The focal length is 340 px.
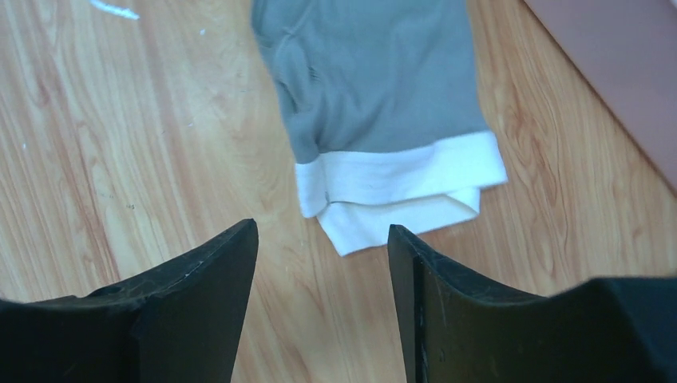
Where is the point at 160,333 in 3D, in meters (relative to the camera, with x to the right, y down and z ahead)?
(-0.036, 0.030, 0.070)

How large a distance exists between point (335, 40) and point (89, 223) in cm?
19.5

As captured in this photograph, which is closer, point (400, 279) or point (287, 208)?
point (400, 279)

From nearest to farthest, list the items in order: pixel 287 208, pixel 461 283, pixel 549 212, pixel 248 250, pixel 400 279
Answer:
1. pixel 461 283
2. pixel 400 279
3. pixel 248 250
4. pixel 287 208
5. pixel 549 212

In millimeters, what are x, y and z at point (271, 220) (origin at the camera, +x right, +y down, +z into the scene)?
(-42, 21, 230)

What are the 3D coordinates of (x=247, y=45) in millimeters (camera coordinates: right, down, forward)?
(-57, -95, 225)

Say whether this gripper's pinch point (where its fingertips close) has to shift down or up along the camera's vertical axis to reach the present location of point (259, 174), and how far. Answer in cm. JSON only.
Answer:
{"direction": "up", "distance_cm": 2.8}

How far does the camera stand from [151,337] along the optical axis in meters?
0.066

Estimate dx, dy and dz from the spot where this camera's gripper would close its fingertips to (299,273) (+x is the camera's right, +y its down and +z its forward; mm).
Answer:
(-18, 39, 84)

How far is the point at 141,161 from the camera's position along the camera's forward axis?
21.7 cm

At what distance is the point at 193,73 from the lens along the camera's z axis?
0.723 ft

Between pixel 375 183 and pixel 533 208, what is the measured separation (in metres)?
0.134

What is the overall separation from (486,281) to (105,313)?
0.079m

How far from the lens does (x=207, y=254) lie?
105 mm

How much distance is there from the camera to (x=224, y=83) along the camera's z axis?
22.3 cm

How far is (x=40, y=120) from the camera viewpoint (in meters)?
0.208

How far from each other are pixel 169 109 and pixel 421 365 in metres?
0.207

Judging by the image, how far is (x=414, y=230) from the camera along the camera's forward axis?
0.771 ft

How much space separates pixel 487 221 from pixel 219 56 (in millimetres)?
220

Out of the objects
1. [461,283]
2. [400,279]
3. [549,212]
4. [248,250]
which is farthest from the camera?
[549,212]

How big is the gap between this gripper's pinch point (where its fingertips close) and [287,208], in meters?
0.086

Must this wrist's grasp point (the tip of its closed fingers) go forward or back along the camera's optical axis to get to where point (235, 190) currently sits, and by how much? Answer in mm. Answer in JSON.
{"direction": "forward", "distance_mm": 77}

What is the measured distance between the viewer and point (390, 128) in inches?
8.30

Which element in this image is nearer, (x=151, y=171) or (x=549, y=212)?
(x=151, y=171)

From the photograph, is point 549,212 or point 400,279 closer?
point 400,279

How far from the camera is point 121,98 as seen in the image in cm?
21.5

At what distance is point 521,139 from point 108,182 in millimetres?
287
